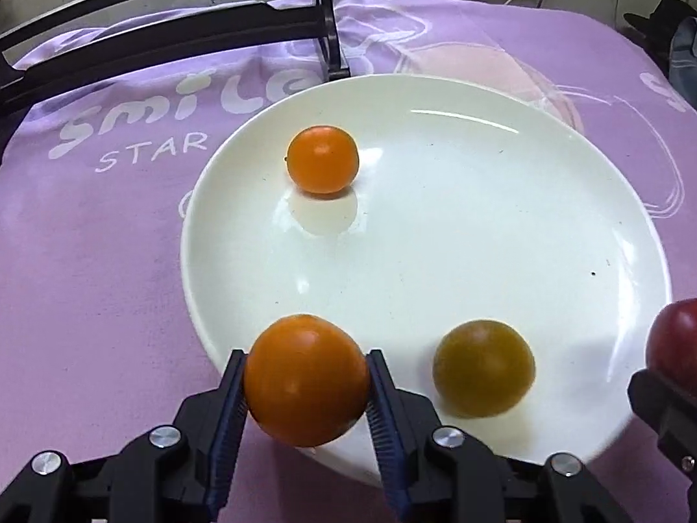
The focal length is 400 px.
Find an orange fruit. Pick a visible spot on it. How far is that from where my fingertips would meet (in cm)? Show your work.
Where the fingertips would meet: pixel (303, 368), depth ≈ 13.1 cm
Orange fruit: pixel (305, 379), depth ≈ 9.5 cm
Ahead = object depth − fingertip depth = 9.5 − 13.1 = -3.6 cm
Right of the fingertips ≈ 0.0 cm
Down from the fingertips ≈ -0.7 cm
Distance = √(ahead² + right² + down²) = √((-3.6)² + 0.0² + (-0.7)²) = 3.7 cm
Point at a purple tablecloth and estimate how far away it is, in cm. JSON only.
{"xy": [19, 291], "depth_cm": 20.3}
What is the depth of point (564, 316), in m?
0.168
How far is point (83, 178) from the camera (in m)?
0.252
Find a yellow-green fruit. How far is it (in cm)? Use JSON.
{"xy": [483, 366], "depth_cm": 12.8}
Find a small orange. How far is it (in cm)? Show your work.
Pixel: (322, 159)
Edges: (285, 162), (359, 162)
Span in the image = 359 − 285 = 74 px
Physical span ≈ 4.0 cm
Depth = focal length × physical span ÷ span in the image = 400 × 4.0 ÷ 74 = 21.6 cm
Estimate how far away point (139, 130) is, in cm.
27.5
